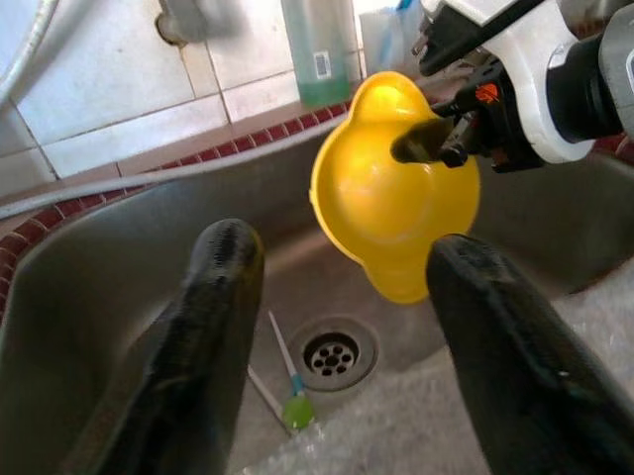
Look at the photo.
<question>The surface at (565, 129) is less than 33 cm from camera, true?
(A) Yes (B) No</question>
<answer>(A)</answer>
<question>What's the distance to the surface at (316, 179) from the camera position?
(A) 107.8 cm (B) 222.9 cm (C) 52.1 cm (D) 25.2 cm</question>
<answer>(D)</answer>
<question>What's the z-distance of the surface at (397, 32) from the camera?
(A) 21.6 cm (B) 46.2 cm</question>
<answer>(B)</answer>
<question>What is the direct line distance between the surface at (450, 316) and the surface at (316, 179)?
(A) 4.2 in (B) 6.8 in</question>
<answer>(B)</answer>
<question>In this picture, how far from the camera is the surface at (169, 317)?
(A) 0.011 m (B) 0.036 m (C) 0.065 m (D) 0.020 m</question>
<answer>(C)</answer>
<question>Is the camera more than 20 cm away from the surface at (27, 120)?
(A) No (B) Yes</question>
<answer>(B)</answer>
